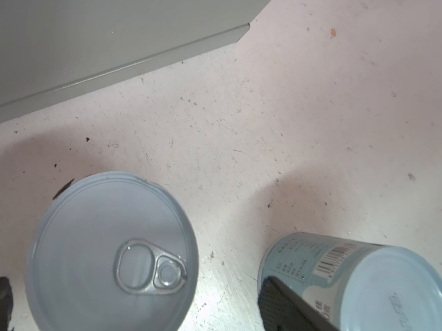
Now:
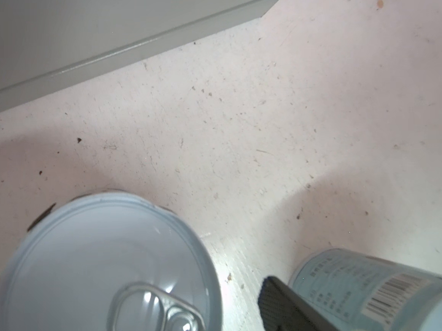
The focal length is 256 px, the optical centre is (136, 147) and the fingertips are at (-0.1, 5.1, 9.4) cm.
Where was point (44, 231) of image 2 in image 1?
[65, 199]
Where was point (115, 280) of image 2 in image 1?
[118, 237]
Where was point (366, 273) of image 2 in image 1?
[319, 245]
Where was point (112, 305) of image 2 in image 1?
[116, 255]
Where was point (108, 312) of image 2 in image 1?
[113, 260]
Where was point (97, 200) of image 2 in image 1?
[104, 177]
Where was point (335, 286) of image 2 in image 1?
[296, 257]
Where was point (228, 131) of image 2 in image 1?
[210, 134]
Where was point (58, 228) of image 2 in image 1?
[76, 198]
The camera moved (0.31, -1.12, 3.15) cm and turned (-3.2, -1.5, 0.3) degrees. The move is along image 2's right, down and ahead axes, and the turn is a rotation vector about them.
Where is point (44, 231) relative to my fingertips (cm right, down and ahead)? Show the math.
Match in image 1: (65, 199)
Lens distortion: small
Without the rotation = (65, 199) rotated by (3.2, 1.5, -0.3) degrees = (73, 184)
Parallax in y = 184 - 231 = -47 px
Pixels from centre = 184 - 147 = 37 px
Depth = (focal length * move down - pixels from centre * move ahead) / parallax = (256 * (-1.12) - 37 * 3.15) / (-47) = (-286.72 - 116.55) / (-47) = -403.27 / (-47) = 8.6 cm
Right of the camera ≈ -3.1 cm
Down from the camera ≈ 2.6 cm
From the fingertips = (right, down, depth) - fingertips = (-3.1, 2.6, 8.6) - (-0.1, 5.1, 9.4) = (-3.0, -2.5, -0.8) cm
Is that point where the fingertips would close? no
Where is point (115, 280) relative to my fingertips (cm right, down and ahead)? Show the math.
Match in image 1: (118, 237)
Lens distortion: small
Without the rotation = (118, 237) rotated by (3.2, 1.5, -0.3) degrees = (125, 221)
Parallax in y = 221 - 280 = -59 px
Pixels from centre = 221 - 147 = 74 px
Depth = (focal length * move down - pixels from centre * move ahead) / parallax = (256 * (-1.12) - 74 * 3.15) / (-59) = (-286.72 - 233.1) / (-59) = -519.82 / (-59) = 8.8 cm
Right of the camera ≈ -0.7 cm
Down from the camera ≈ 4.3 cm
From the fingertips = (right, down, depth) - fingertips = (-0.7, 4.3, 8.8) - (-0.1, 5.1, 9.4) = (-0.6, -0.8, -0.6) cm
Is that point where the fingertips would close? yes
